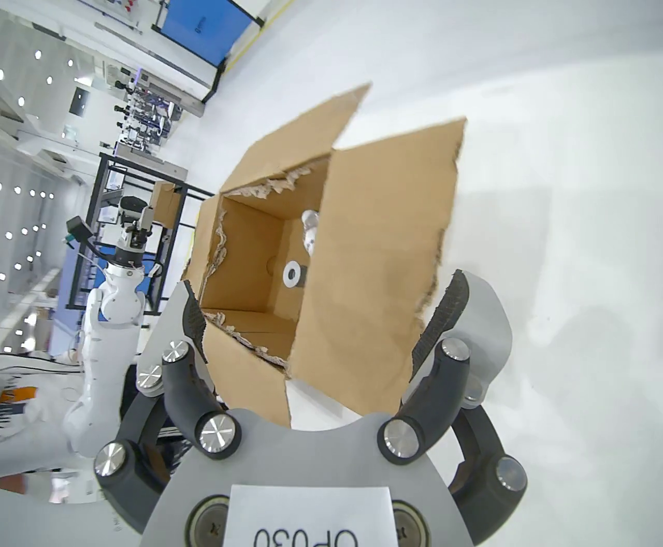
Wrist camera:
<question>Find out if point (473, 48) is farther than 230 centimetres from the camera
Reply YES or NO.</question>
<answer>NO</answer>
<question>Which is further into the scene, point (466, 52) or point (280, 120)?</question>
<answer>Point (280, 120)</answer>
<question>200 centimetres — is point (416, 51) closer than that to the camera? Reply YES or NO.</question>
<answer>YES</answer>
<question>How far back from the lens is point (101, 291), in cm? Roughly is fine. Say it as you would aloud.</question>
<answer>Fifty-six centimetres</answer>
